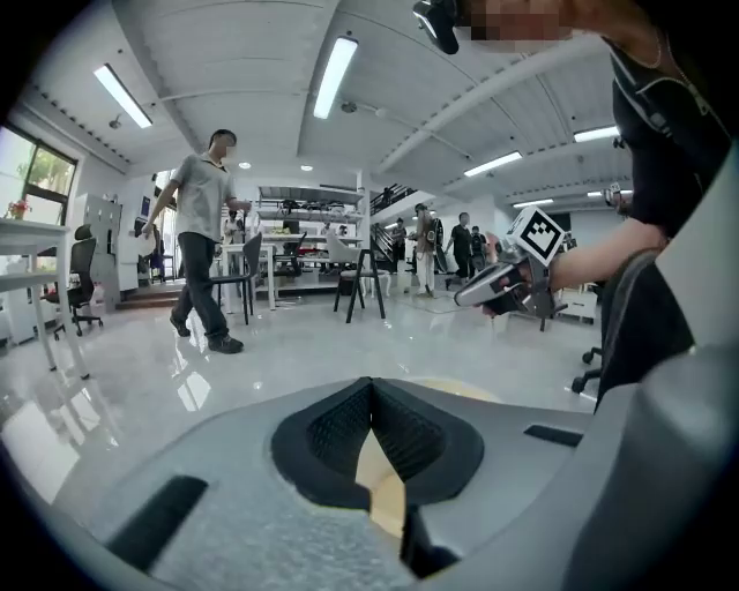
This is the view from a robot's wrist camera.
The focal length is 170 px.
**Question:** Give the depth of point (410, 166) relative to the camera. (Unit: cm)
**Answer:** approx. 346.7 centimetres

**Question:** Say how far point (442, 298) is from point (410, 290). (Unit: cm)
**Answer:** approx. 92.7 centimetres

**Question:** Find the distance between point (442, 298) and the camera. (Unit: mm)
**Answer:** approx. 2644 millimetres

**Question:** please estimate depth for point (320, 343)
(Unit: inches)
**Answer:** approx. 42.6 inches

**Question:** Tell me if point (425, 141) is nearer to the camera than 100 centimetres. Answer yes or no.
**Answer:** no

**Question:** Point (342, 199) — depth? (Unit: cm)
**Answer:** approx. 310.1 centimetres

